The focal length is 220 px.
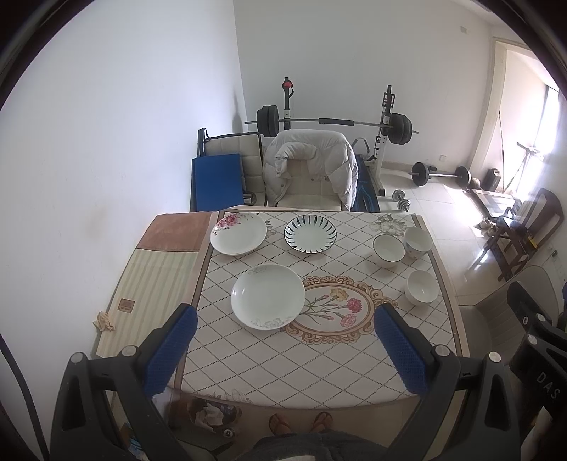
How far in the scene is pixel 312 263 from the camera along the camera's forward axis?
694mm

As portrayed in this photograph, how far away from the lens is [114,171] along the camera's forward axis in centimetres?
60.7

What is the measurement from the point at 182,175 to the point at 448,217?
8.040ft

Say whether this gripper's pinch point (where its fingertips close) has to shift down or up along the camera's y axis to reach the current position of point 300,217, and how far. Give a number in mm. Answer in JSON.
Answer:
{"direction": "up", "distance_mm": 124}

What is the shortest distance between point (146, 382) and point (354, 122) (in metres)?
2.233

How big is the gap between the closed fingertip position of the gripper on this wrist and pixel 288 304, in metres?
0.494

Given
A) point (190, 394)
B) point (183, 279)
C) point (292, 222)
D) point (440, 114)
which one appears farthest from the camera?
point (440, 114)

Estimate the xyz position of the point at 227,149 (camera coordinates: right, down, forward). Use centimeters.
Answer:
(-37.3, -59.4, 128.3)

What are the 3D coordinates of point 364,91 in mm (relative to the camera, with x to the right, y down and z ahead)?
(853, -1603, 1817)

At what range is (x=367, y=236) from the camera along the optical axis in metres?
0.759

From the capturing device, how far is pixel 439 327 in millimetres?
500

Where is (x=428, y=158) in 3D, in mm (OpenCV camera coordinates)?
(1890, -1089, 2256)

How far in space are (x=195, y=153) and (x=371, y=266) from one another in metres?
1.206

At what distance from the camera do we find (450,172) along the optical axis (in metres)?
2.308

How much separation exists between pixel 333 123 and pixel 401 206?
1.029m

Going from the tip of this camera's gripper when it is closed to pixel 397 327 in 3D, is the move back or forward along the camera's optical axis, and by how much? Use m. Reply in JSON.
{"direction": "back", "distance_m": 0.036}

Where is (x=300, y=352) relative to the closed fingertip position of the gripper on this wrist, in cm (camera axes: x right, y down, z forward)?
(4.0, 25.2, 37.8)

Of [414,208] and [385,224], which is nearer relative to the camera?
[385,224]

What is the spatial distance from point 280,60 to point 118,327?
2.485 meters

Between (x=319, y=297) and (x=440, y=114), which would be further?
(x=440, y=114)

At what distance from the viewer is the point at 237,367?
0.484 metres

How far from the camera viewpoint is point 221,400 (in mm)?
424

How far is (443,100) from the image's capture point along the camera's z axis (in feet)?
5.384

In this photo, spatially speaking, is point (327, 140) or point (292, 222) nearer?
point (292, 222)

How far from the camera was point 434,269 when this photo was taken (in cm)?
64.0

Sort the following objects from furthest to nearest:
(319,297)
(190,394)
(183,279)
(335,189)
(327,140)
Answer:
1. (335,189)
2. (327,140)
3. (183,279)
4. (319,297)
5. (190,394)

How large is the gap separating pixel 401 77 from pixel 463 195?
5.475 ft
